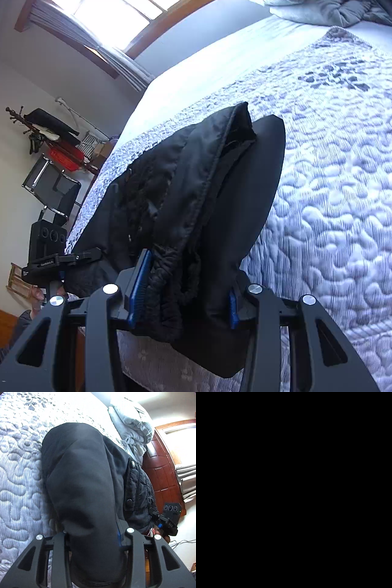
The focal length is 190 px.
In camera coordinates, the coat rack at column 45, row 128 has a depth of 1497 mm.
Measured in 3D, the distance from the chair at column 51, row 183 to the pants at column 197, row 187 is 2176 mm.
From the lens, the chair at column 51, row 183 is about 1594 mm away.
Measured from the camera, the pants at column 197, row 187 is 99 mm away.
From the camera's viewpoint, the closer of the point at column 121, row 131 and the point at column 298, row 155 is the point at column 298, row 155.
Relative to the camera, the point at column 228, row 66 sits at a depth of 625 mm.
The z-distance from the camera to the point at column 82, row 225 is 649 mm.
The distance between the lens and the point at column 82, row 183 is 2210 mm.
